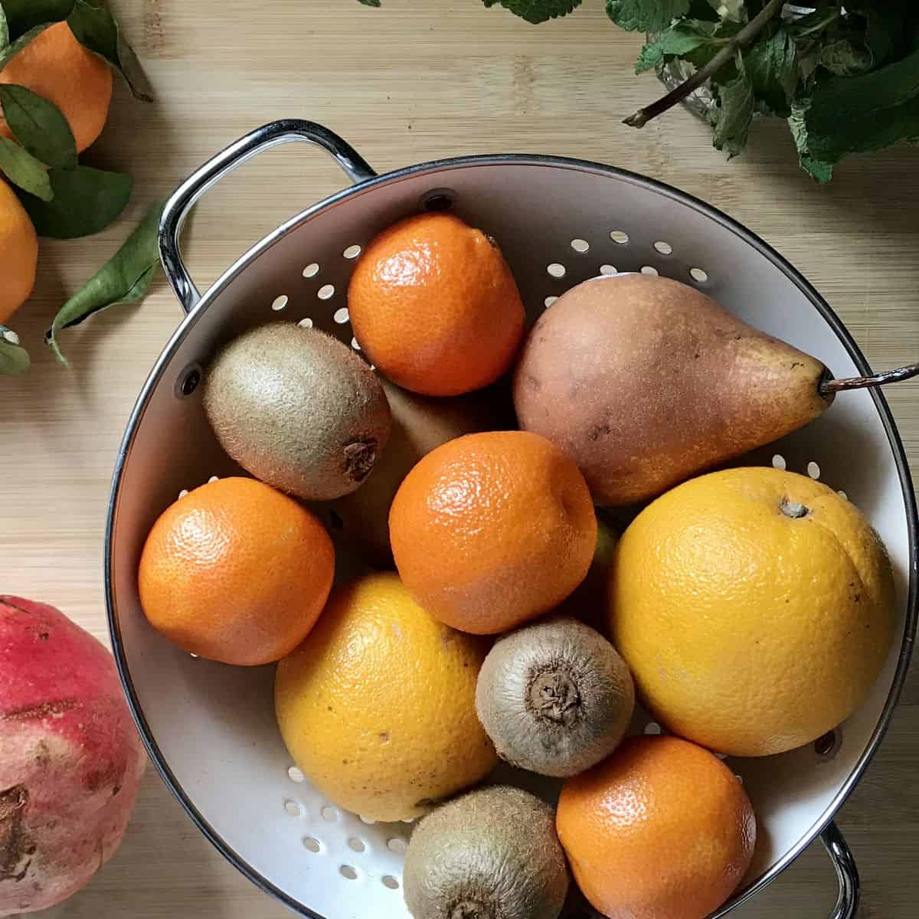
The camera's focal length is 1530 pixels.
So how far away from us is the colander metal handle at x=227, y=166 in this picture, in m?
~0.479 metres.

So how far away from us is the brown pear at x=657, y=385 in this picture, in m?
~0.490 metres.

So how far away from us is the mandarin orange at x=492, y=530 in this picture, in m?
~0.462 metres.

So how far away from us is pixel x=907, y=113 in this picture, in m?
~0.460 metres.

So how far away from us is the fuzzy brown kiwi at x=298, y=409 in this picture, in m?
~0.479 metres.

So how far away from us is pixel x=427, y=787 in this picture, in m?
~0.499 metres.

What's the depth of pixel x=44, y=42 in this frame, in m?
~0.538 metres.

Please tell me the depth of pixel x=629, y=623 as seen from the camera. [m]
~0.489 metres.

